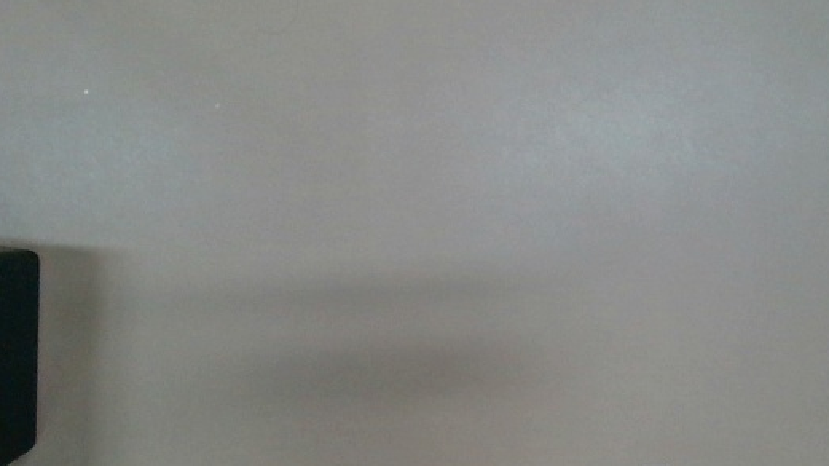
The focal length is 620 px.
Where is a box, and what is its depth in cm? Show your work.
Pixel: (5, 347)
Endpoints: (12, 248), (12, 462)
Apparent span = 462 − 248 = 214 px
Physical span ≈ 22.0 cm
Depth = focal length × physical span / apparent span = 620 × 22.0 / 214 = 63.7 cm
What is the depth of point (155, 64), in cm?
62.9
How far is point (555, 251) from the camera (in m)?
0.632
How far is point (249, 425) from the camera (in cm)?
66.2
